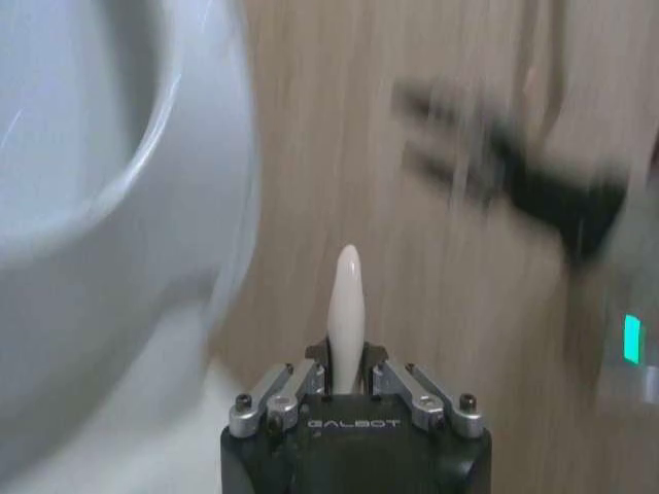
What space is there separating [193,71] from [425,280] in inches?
16.16

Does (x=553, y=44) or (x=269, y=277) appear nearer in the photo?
(x=553, y=44)

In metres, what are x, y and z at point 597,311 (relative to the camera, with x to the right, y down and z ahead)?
(0.376, 0.062, 0.471)

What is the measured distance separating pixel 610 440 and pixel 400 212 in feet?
1.271

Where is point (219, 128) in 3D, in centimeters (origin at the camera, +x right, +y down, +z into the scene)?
(-8.5, -6.9, 24.4)

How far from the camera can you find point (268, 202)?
1.983 ft

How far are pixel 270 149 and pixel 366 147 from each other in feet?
0.574

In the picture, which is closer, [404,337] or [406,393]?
[406,393]

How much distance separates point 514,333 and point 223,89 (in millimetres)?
473

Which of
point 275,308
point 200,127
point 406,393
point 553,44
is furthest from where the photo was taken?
point 275,308

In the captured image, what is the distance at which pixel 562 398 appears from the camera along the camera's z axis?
1.590ft

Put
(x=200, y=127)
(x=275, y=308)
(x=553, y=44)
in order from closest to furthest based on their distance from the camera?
1. (x=200, y=127)
2. (x=553, y=44)
3. (x=275, y=308)

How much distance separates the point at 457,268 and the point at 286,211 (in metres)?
0.297

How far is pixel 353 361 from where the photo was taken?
186 millimetres

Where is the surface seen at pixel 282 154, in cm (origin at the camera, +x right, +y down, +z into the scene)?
(-9.3, -13.1, 59.2)

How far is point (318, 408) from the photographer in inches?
5.24

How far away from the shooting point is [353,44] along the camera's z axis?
551 mm

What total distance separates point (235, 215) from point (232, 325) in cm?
40.5

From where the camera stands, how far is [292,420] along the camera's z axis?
4.93 inches

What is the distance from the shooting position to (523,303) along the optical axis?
0.495 metres

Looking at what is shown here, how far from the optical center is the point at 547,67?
0.475 metres

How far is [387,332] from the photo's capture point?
21.78 inches
